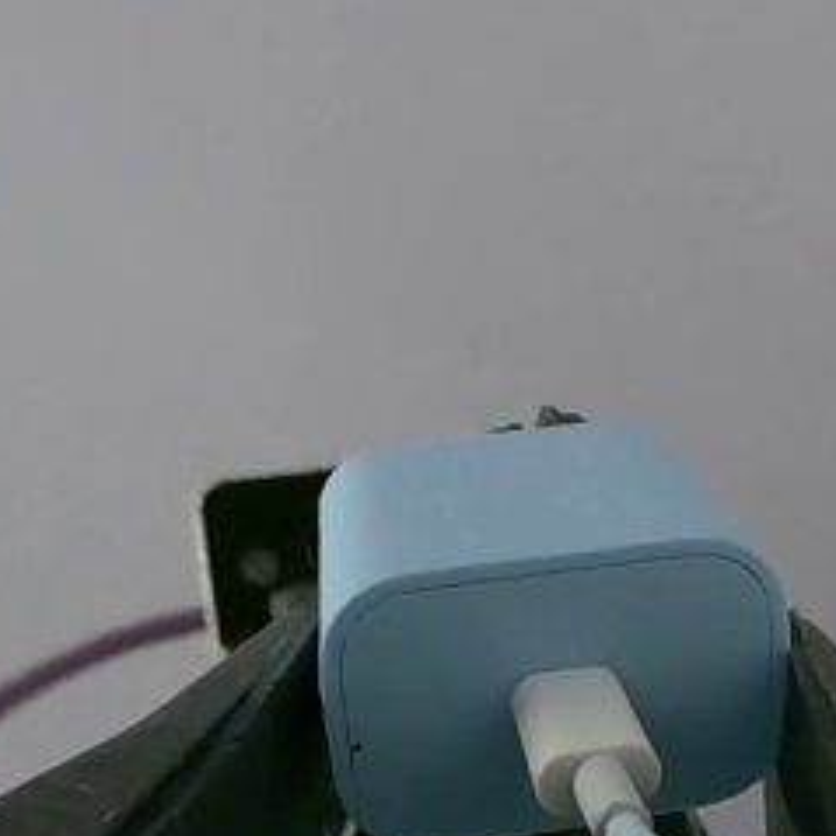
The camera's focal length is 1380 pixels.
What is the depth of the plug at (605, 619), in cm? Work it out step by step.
Physical span: about 4.3 cm
Edge pixels: (319, 665), (782, 591)
Span in the image = sqrt((782 - 319)^2 + (665 - 591)^2) = 469 px
Depth = focal length * physical span / span in the image = 1380 * 4.3 / 469 = 12.7 cm
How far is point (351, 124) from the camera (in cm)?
58.7
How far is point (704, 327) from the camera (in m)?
0.615
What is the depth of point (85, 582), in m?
0.630
